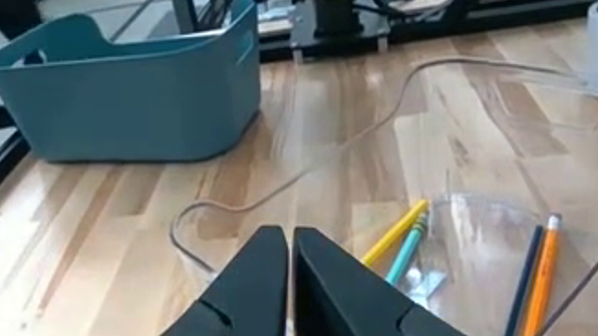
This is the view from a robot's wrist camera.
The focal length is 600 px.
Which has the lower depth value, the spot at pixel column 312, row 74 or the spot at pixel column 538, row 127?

spot at pixel column 538, row 127

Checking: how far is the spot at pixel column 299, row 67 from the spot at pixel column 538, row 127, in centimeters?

32.0

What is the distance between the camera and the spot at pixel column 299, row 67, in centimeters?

76.4

